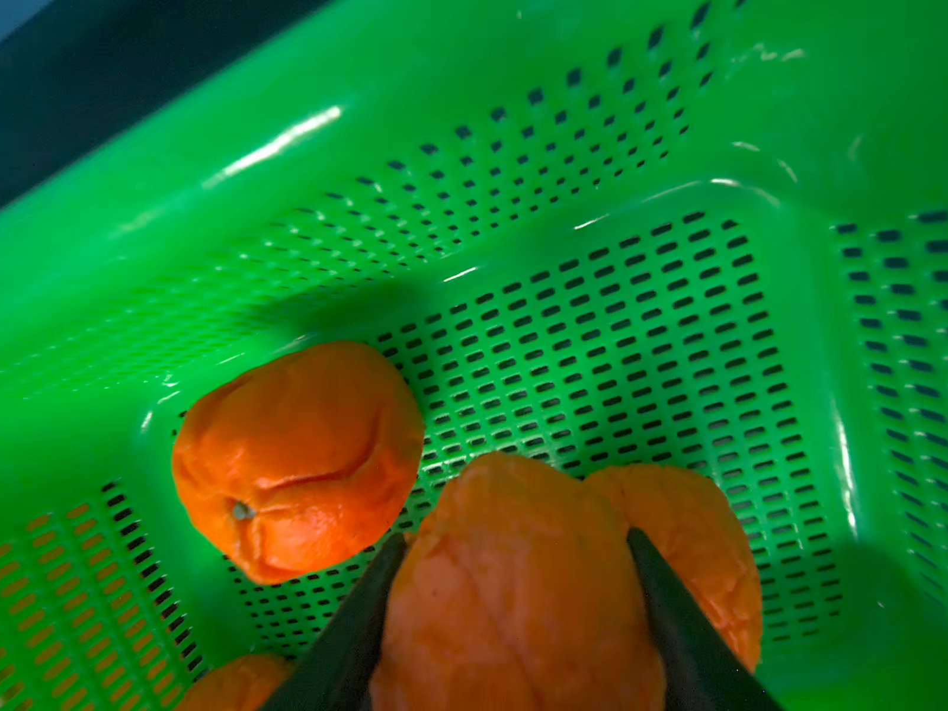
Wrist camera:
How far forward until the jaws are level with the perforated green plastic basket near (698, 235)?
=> About 7.9 cm, forward only.
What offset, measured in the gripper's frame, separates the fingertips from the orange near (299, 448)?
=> Looks like 5.8 cm to the left, 1.2 cm up and 2.3 cm forward.
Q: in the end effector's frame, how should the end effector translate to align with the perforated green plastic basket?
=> Adjust 6.6 cm to the right and 5.4 cm up.
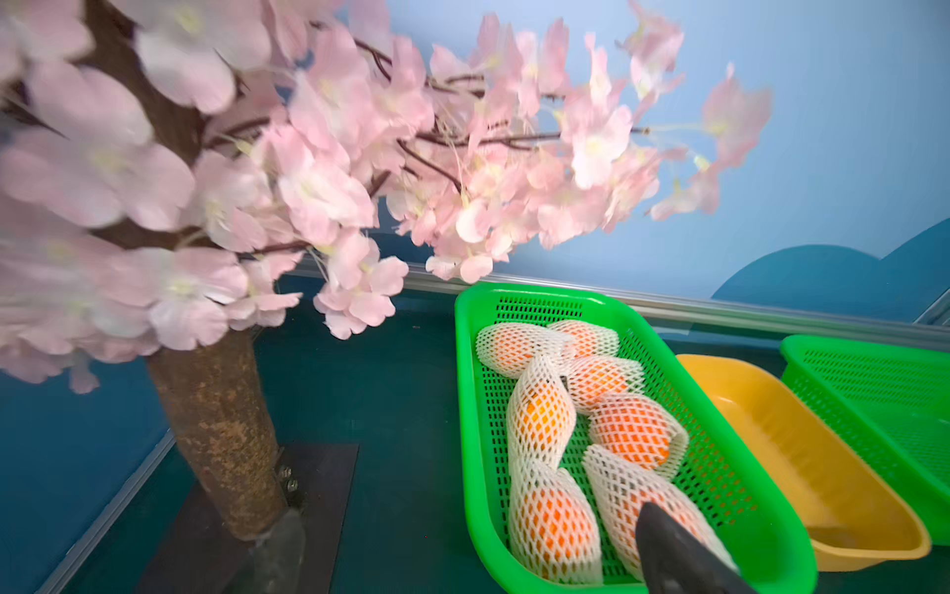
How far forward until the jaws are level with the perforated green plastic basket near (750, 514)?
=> About 11.2 cm, forward only.
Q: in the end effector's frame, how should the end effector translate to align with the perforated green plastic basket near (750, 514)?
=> Adjust 23.1 cm to the right and 17.1 cm down.
